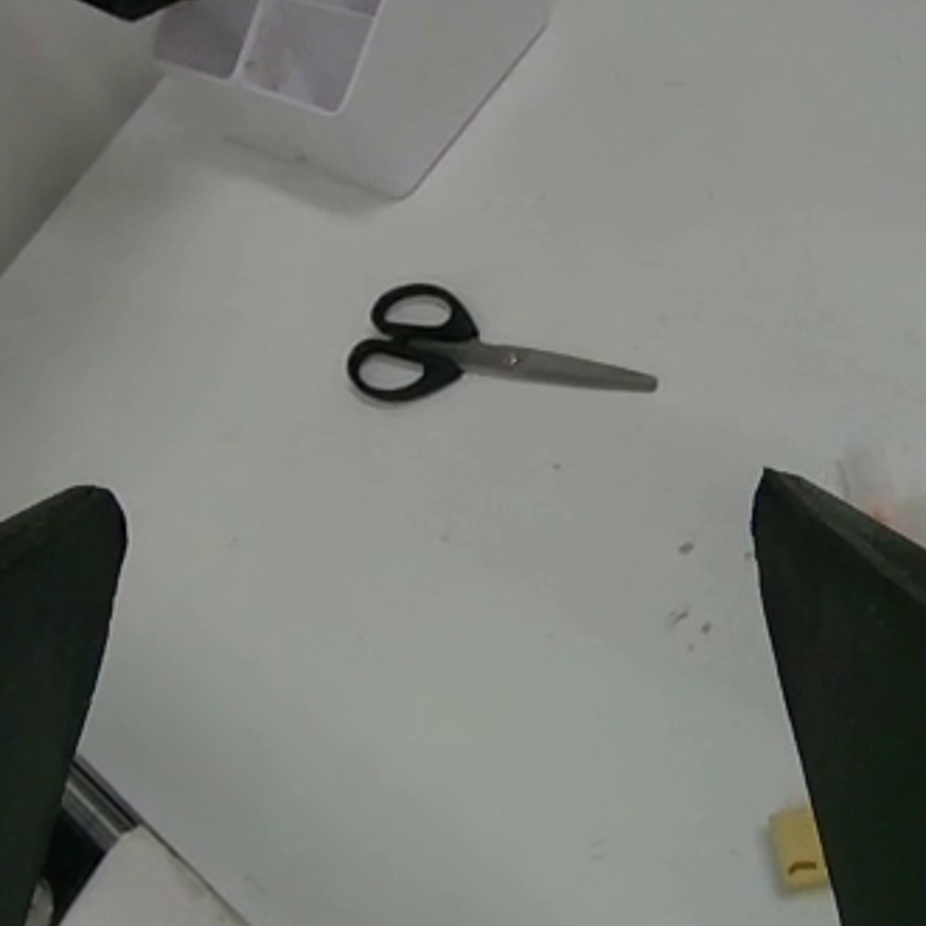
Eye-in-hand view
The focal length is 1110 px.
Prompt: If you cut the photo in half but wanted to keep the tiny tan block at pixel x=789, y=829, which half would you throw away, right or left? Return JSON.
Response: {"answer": "left"}

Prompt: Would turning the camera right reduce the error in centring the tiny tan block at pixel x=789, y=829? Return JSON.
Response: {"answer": "yes"}

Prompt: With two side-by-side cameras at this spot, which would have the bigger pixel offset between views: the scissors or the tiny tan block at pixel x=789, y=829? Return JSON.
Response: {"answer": "the tiny tan block"}

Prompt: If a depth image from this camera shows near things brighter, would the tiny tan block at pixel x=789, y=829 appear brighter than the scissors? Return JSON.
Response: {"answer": "yes"}

